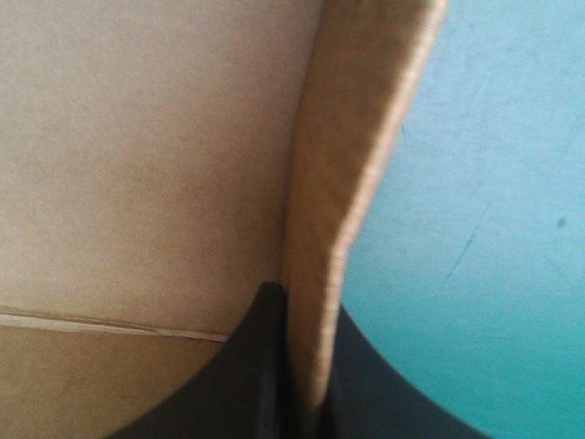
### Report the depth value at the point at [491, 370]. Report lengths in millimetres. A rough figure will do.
about 200 millimetres

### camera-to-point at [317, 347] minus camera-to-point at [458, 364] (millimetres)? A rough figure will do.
about -112 millimetres

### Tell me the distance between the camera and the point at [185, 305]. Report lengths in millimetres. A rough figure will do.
about 185 millimetres

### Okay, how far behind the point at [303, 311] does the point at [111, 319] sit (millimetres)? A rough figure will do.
about 86 millimetres

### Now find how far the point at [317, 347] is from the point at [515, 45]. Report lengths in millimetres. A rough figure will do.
about 140 millimetres

